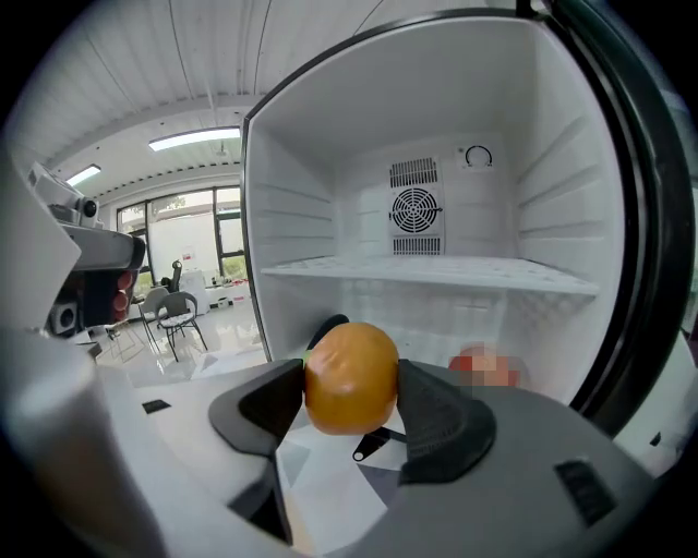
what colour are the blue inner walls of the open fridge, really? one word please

white

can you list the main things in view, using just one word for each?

fridge, shelf, vent, fruit, gripper, chairs, windows, lights

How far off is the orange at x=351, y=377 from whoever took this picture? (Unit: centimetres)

About 8.1 centimetres.

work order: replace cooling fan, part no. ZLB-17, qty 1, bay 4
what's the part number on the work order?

the part number is ZLB-17.

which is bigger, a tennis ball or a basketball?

a basketball is bigger than a tennis ball.

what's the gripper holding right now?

it's holding a round orange fruit between its two black fingers.

